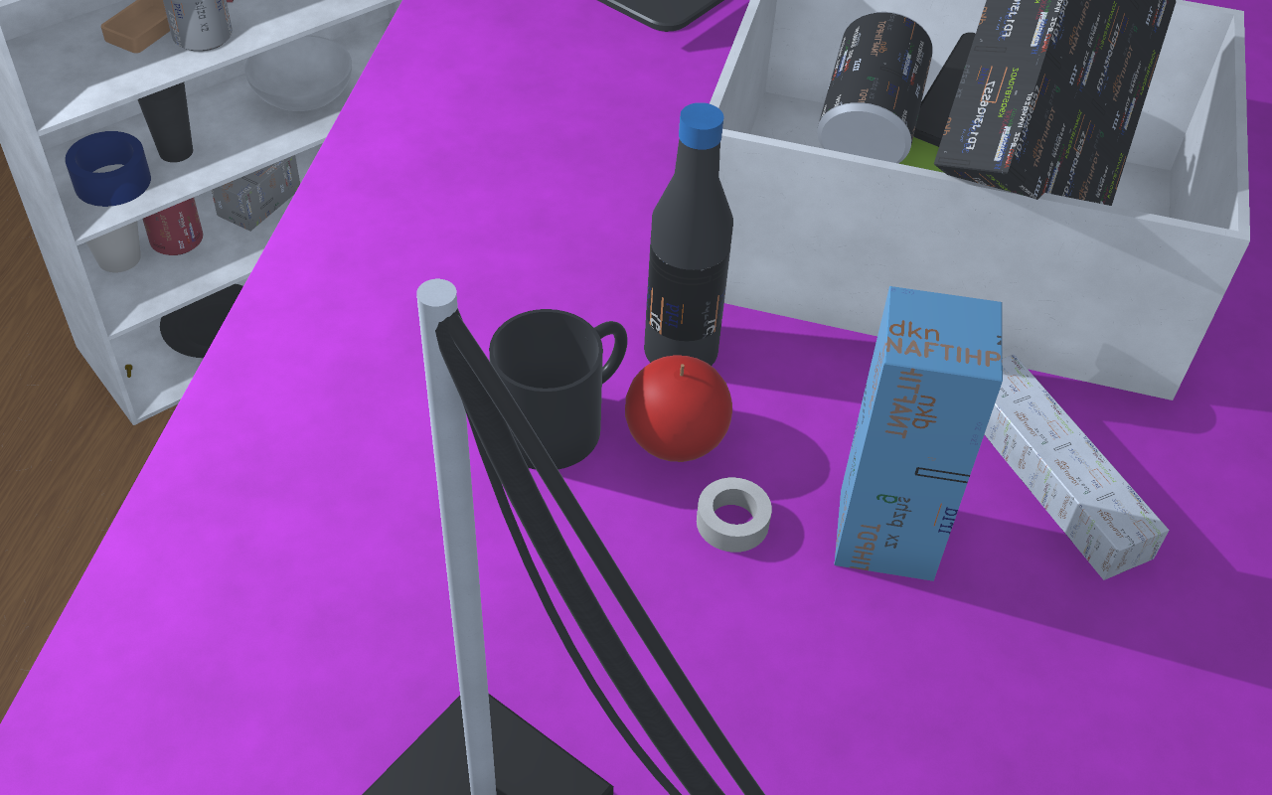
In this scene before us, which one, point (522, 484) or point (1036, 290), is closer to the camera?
point (522, 484)

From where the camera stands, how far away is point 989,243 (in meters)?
1.06

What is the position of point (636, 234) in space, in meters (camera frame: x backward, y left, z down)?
(-1.230, 0.000, -0.142)

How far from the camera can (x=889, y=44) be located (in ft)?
3.63

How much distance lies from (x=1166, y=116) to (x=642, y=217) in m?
0.48

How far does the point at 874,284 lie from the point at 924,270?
4.4 centimetres

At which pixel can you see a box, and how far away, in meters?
[1071, 476], 1.021 meters

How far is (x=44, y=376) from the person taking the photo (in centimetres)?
219.8

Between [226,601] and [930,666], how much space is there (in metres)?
0.48

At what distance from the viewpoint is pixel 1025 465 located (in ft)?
3.45

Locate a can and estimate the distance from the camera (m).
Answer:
(876, 87), 1.084 m

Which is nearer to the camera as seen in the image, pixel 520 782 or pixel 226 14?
pixel 520 782

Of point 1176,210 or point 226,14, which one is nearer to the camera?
point 1176,210

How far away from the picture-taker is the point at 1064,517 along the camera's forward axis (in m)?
1.03

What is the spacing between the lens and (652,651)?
60.3cm

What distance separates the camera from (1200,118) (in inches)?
48.28

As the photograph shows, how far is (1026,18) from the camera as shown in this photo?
3.276ft

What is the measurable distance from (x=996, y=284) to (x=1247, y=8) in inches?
25.49

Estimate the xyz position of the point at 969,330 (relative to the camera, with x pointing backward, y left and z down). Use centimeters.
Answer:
(-86.8, -20.4, -4.1)
